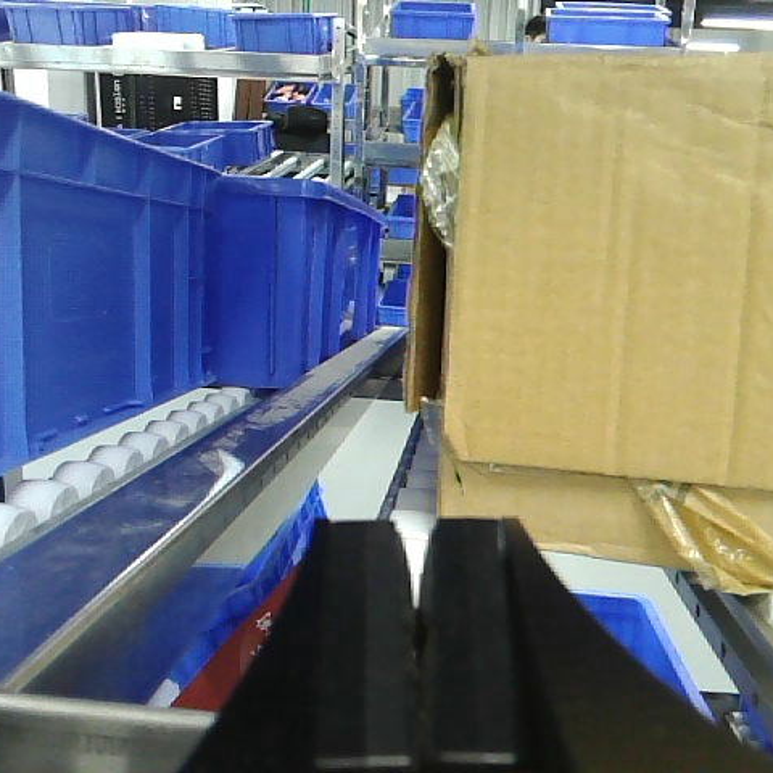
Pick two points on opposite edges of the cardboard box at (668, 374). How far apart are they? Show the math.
True span ≈ 19.0 cm
Opposite edges: (668, 57), (668, 564)
Span in pixels = 564 - 57 = 507 px
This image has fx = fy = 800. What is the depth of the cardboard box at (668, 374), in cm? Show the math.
Distance from the camera = focal length × true span / span in pixels = 800 × 19.0 / 507 = 30.0 cm
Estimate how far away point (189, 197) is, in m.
0.540
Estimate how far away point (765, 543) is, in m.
0.294
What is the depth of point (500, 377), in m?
0.305
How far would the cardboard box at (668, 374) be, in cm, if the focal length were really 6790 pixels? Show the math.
Distance from the camera = focal length × true span / span in pixels = 6790 × 19.0 / 507 = 254.5 cm
